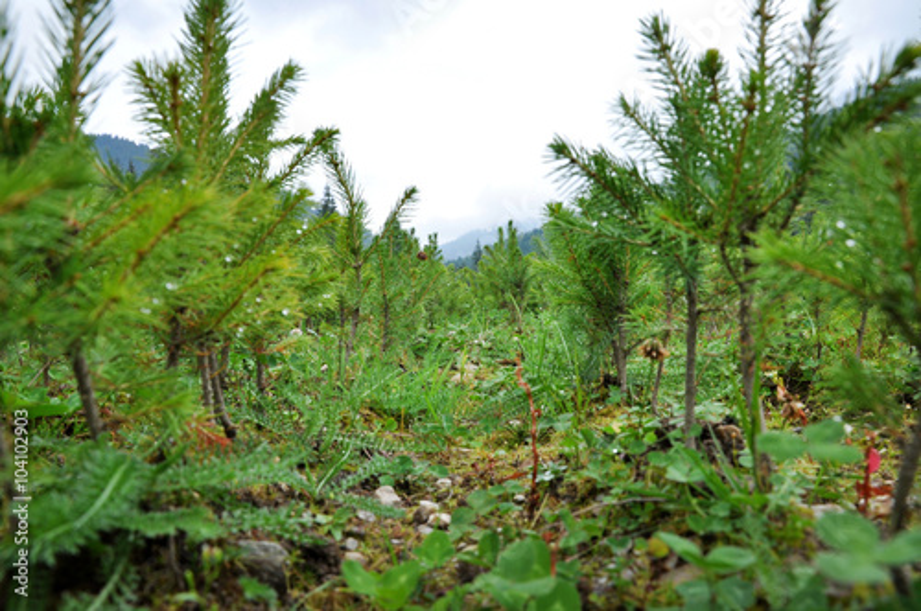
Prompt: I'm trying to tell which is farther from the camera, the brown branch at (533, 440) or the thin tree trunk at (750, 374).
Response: the brown branch

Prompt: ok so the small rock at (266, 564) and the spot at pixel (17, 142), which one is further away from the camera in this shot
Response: the small rock at (266, 564)

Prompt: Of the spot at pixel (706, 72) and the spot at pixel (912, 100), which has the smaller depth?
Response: the spot at pixel (912, 100)

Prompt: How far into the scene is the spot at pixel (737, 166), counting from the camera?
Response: approx. 17.1 inches

